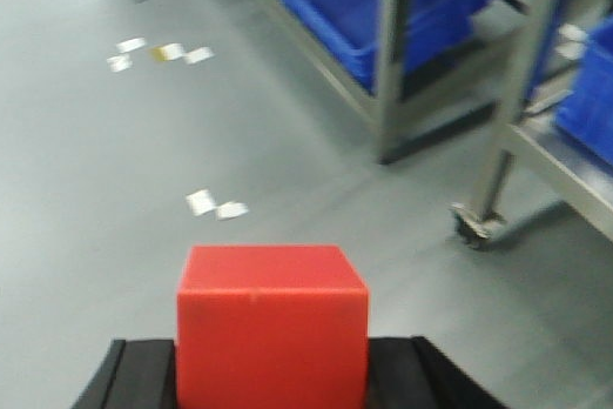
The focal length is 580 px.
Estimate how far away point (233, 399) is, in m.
0.109
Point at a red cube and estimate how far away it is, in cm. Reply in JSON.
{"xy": [273, 354], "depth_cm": 10.7}
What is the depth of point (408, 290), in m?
1.098
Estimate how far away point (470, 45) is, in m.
1.633
